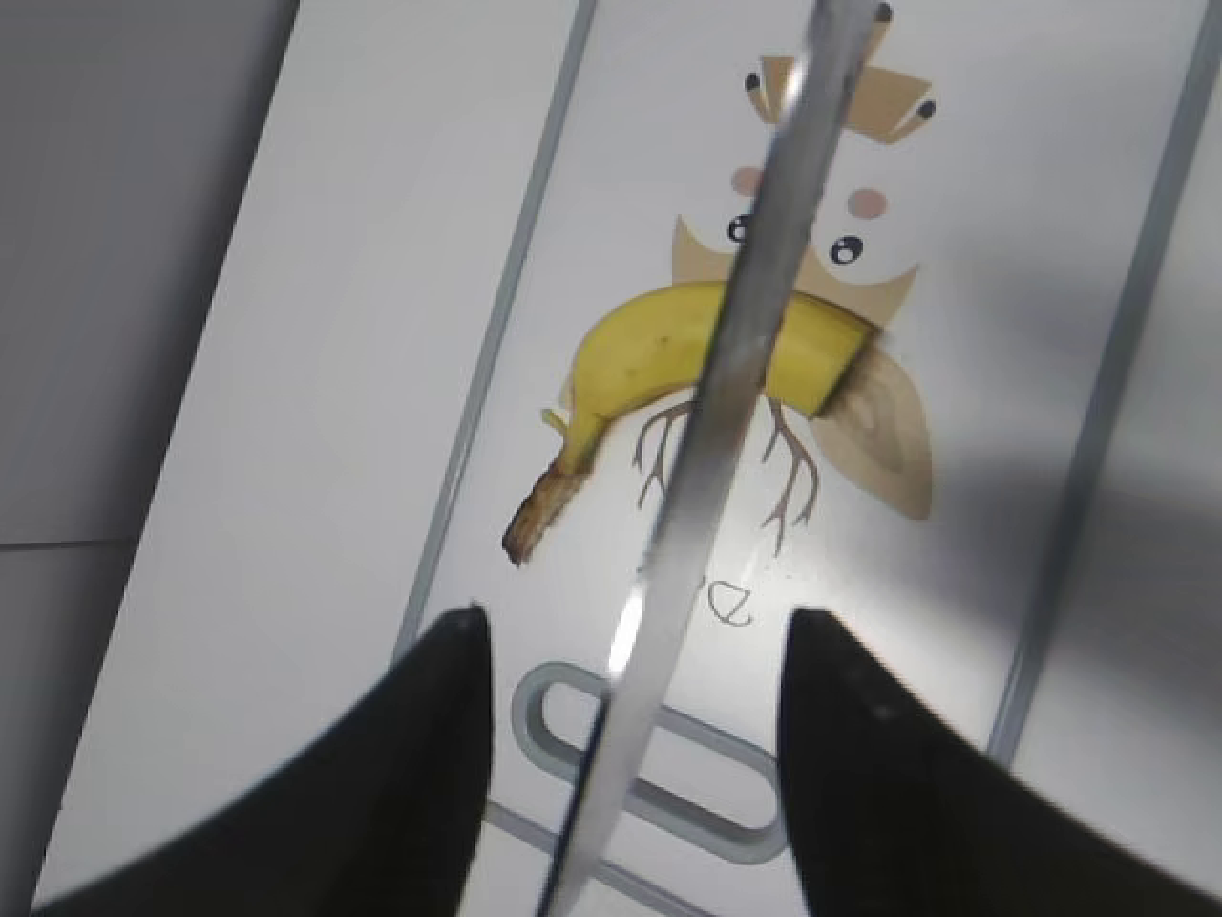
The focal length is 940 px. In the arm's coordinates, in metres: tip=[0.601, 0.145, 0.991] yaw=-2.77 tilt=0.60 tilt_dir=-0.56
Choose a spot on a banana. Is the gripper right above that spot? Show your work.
Banana: at (642, 352)
Where the gripper would land: (865, 590)
Error right in the image: about -0.071 m
Error up in the image: about 0.082 m
Image right, in the arm's axes = (cos(yaw), sin(yaw)) = (cos(-2.77), sin(-2.77)) = (-0.932, -0.363)
Image up, in the arm's axes = (-sin(yaw), cos(yaw)) = (0.363, -0.932)
Move = error right * image right + error up * image up = -0.071 * (-0.932, -0.363) + 0.082 * (0.363, -0.932) = (0.096, -0.051) m
New position = tip + move = (0.601, 0.145) + (0.096, -0.051) = (0.697, 0.094) m
Distance to move = sqrt(0.096^2 + (-0.051)^2) = 0.109 m
Lined up (within 0.02 m)? 0.109 >= 0.02, so no
